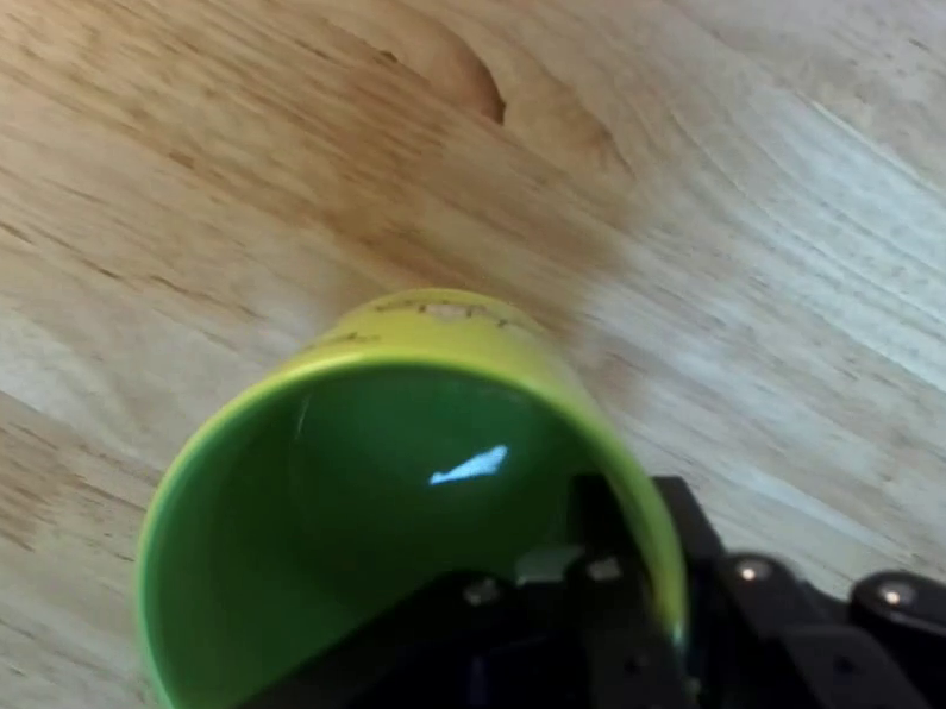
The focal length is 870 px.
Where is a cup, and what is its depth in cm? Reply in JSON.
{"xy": [375, 453], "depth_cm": 22.1}
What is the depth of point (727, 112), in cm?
25.5
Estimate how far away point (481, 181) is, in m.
0.263
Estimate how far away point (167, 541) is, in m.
0.134
